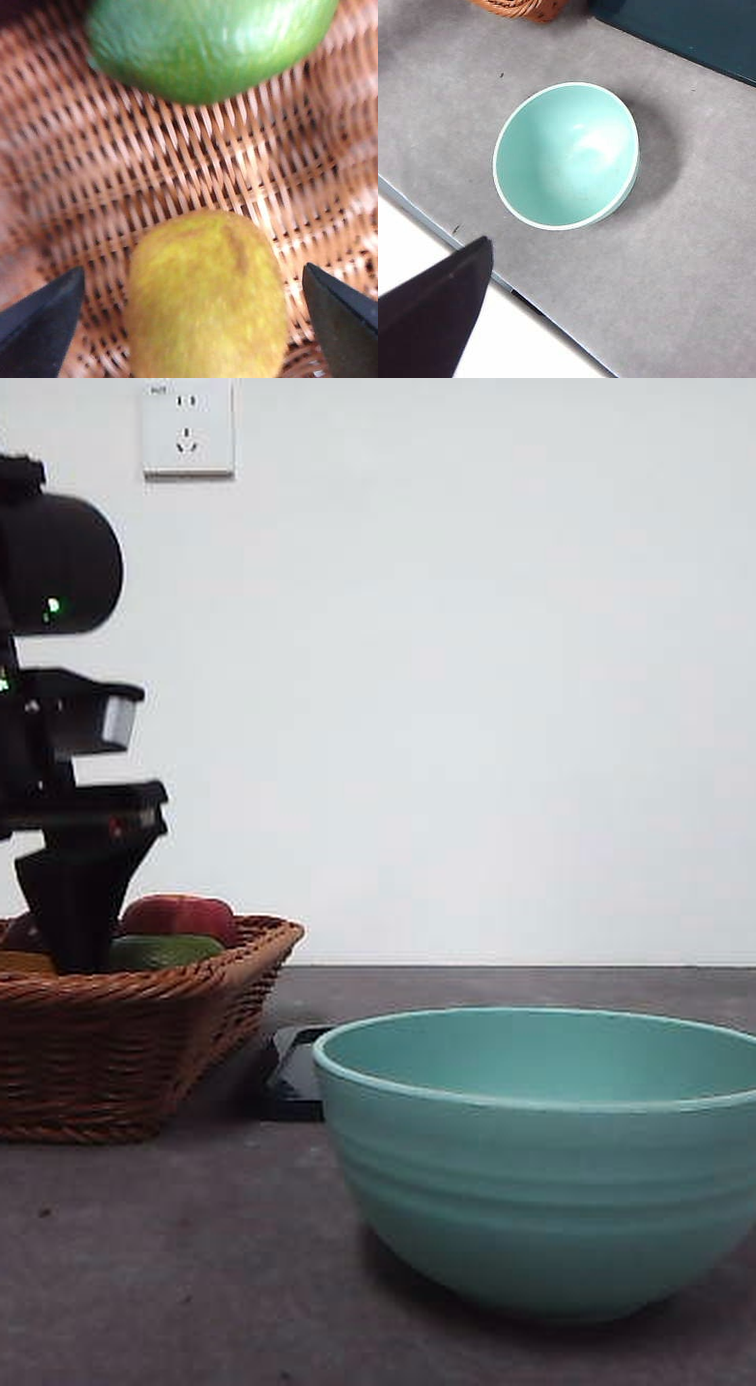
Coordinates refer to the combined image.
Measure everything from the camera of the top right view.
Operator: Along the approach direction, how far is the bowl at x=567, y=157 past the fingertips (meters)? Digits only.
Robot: 0.26
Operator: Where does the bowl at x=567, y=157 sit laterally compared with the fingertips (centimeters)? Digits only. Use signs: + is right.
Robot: -6
